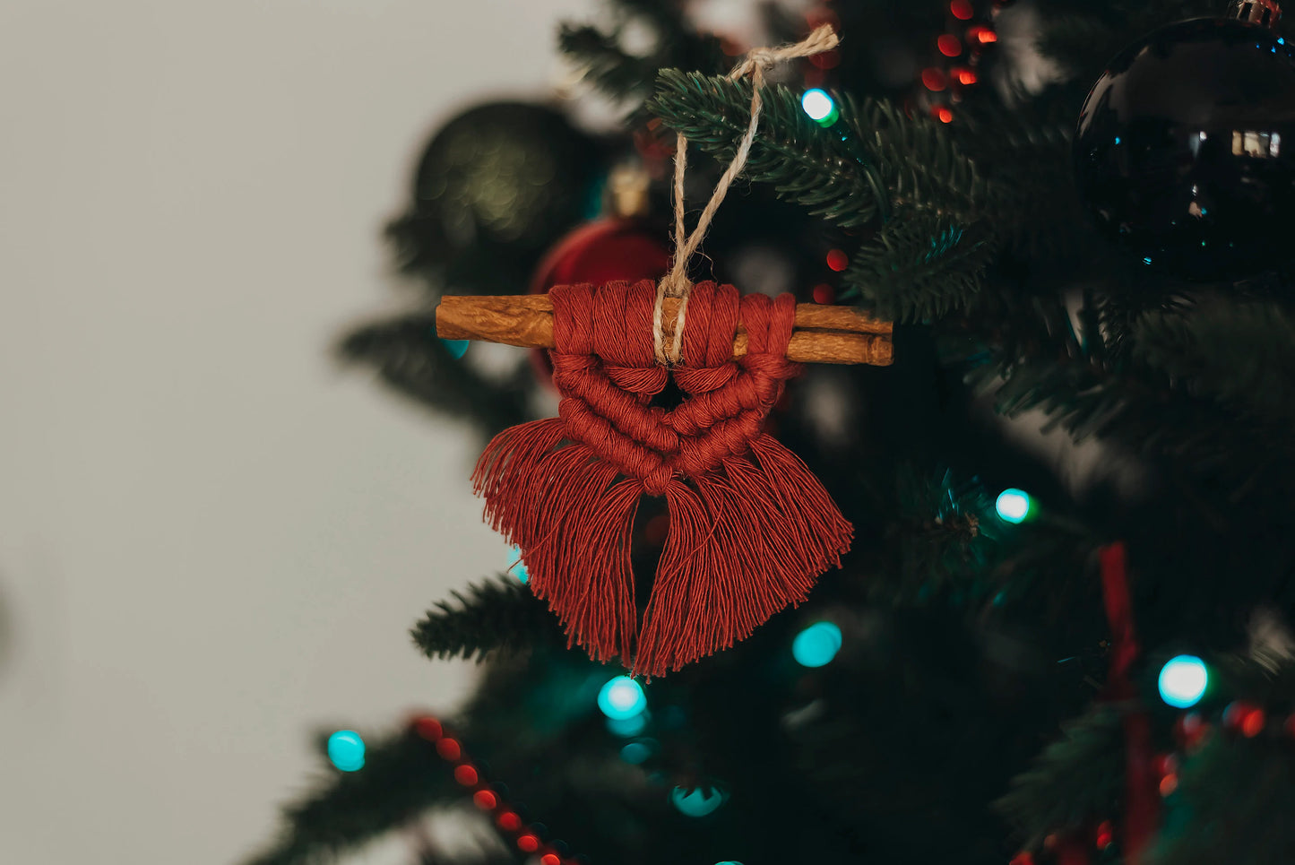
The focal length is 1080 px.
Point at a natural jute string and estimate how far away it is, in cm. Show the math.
Location: (703, 221)
Endpoints: (657, 358), (823, 25)
Size in pixels = √((823 − 657)² + (358 − 25)²) = 372 px
Physical size ≈ 6.4 cm
Distance from the camera = focal length × physical size / size in pixels = 1080 × 6.4 / 372 = 18.6 cm
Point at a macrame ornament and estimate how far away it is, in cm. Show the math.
Location: (660, 447)
Endpoints: (634, 670), (754, 53)
Size in pixels = √((754 − 634)² + (670 − 53)²) = 629 px
Physical size ≈ 11.6 cm
Distance from the camera = focal length × physical size / size in pixels = 1080 × 11.6 / 629 = 19.9 cm
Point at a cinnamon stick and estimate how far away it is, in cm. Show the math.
Location: (538, 329)
Endpoints: (436, 317), (891, 344)
Size in pixels = √((891 − 436)² + (344 − 317)²) = 456 px
Physical size ≈ 8.2 cm
Distance from the camera = focal length × physical size / size in pixels = 1080 × 8.2 / 456 = 19.4 cm
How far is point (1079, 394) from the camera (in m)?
0.177
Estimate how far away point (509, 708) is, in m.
0.263
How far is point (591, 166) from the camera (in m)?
0.254
